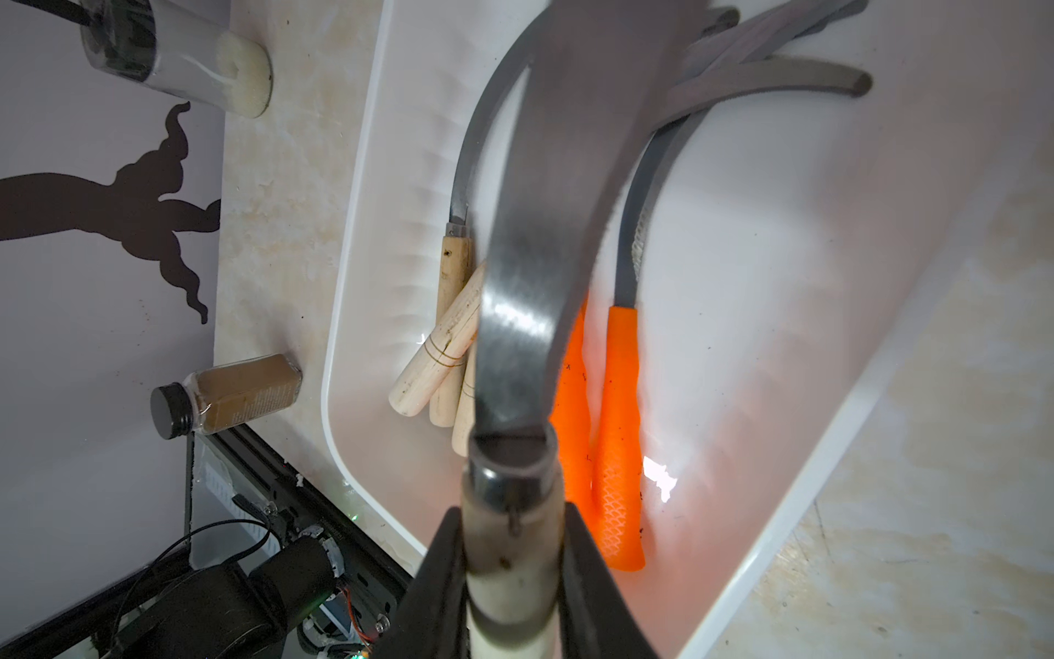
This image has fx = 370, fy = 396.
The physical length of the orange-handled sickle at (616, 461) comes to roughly 14.7 cm.
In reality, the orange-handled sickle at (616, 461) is 2.4 cm wide.
